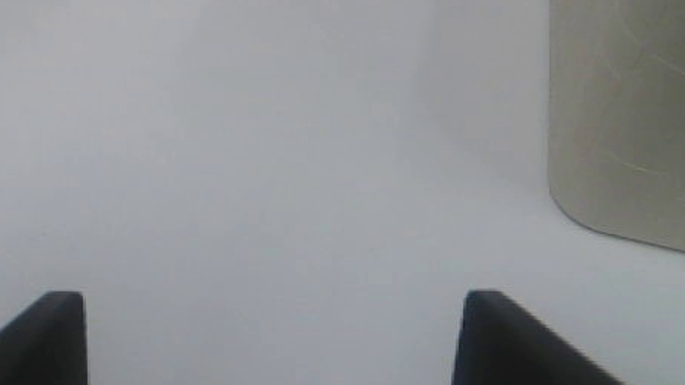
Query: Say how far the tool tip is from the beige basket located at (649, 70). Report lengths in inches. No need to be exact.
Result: About 11 inches straight-line.
